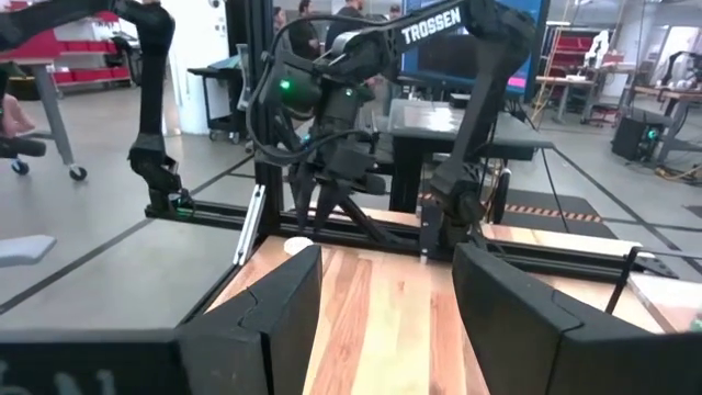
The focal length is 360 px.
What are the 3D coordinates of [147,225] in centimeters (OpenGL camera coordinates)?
(-140.7, -18.1, -237.7)

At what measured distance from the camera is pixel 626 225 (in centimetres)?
272.5

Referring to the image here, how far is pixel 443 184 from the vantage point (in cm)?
62.0

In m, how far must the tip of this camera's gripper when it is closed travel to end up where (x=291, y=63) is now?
0.406

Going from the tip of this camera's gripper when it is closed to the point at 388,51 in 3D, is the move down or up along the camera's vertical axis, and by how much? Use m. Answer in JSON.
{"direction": "up", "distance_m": 0.215}

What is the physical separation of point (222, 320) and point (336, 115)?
0.437 metres

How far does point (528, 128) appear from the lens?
1.105 metres

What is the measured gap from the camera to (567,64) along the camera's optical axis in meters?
4.825

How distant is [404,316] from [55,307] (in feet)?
6.199

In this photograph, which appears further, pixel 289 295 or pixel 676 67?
pixel 676 67

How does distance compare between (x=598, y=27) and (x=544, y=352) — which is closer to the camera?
(x=544, y=352)

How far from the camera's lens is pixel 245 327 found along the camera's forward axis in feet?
0.195

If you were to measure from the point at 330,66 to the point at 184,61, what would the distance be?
13.307 ft

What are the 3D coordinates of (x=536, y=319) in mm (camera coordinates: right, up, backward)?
(35, -23, -67)

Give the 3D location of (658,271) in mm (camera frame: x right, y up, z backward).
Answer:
(532, -128, -615)

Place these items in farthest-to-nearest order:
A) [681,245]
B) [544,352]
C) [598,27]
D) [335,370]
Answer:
[598,27] > [681,245] > [335,370] > [544,352]

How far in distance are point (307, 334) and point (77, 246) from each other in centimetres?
262.2

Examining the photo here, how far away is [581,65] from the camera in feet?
15.522

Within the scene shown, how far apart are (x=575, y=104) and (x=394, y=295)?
20.170 feet

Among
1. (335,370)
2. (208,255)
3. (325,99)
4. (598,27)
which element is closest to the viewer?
(335,370)

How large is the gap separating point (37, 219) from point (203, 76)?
2.135 meters

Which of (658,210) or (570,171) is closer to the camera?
(658,210)

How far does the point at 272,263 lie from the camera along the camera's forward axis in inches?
25.07

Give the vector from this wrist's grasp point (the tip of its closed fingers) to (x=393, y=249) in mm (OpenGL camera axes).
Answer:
(62, -80, -579)

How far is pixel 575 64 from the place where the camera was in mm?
4775

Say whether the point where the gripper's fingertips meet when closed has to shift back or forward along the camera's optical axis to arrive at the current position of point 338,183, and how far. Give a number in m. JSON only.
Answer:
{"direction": "forward", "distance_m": 0.376}

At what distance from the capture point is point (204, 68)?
3.770 m
